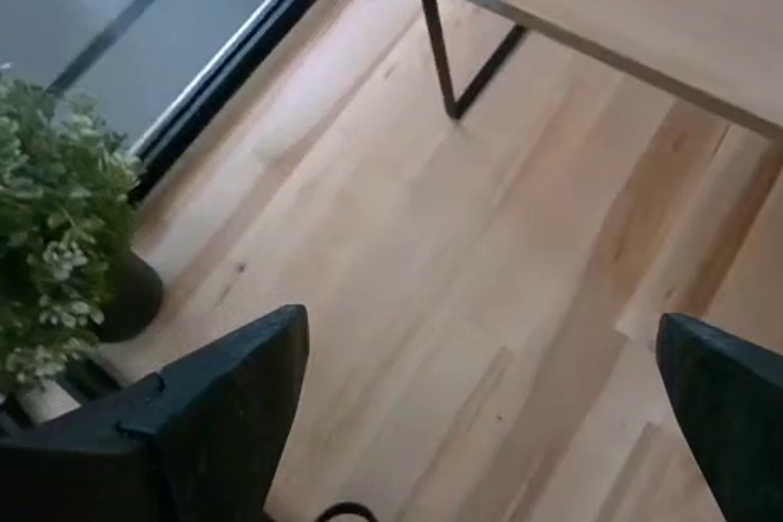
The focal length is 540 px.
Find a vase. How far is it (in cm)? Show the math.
Location: (131, 312)
Edge pixels: (123, 340), (142, 260)
Size in the image = sqrt((142 - 123)^2 + (340 - 260)^2) = 82 px
True size ≈ 5.9 cm
Depth = focal length * true size / size in the image = 540 * 5.9 / 82 = 38.9 cm
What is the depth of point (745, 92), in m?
0.244
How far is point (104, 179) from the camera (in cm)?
28.1
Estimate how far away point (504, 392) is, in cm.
35.1
